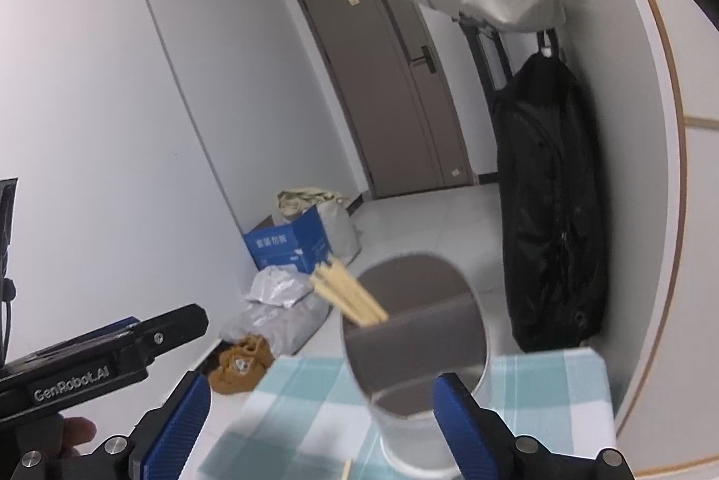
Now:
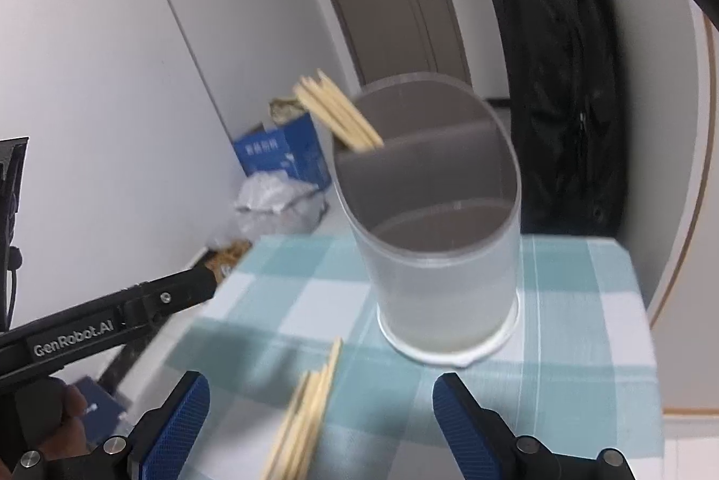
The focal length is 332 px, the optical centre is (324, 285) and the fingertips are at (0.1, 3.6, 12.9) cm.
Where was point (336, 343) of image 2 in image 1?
[347, 462]
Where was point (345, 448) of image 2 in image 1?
out of view
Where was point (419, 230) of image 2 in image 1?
[410, 396]
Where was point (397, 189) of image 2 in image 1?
[395, 356]
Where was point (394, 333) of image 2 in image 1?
[393, 457]
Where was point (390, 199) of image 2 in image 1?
[389, 364]
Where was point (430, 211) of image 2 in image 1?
[420, 379]
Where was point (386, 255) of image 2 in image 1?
[384, 416]
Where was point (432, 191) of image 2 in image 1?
[422, 356]
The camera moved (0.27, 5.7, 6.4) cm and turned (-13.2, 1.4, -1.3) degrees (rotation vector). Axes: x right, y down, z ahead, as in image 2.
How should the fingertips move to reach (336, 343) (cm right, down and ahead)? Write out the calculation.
Match in image 1: (347, 462)
Lens distortion: too large to triangulate
Estimated depth ≈ 26.7 cm
Right of the camera = (x - centre x) · depth / focal length = (336 - 324) · 26.7 / 332 = 1.0 cm
Down from the camera = (y - centre y) · depth / focal length = (343 - 285) · 26.7 / 332 = 4.7 cm
From the fingertips = (right, down, depth) - fingertips = (1.0, 4.7, 26.7) - (0.1, 3.6, 12.9) = (0.9, 1.1, 13.8) cm
Between the fingers? no
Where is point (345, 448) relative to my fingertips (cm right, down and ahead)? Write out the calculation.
Match in image 1: out of view, so can't triangulate
Estimated depth ≈ 19.8 cm
Right of the camera ≈ 1.4 cm
Down from the camera ≈ 10.6 cm
From the fingertips = (right, down, depth) - fingertips = (1.4, 10.6, 19.8) - (0.1, 3.6, 12.9) = (1.3, 7.0, 6.9) cm
Between the fingers? no
